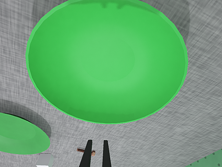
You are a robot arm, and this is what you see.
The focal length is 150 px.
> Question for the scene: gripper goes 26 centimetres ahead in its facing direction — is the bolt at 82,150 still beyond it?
no
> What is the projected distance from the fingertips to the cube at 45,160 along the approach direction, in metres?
0.125 metres
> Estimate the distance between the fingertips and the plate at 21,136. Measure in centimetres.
34.8 centimetres
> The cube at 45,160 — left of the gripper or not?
yes
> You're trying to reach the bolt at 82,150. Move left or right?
left
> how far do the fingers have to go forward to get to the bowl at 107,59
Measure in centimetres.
13.0 centimetres
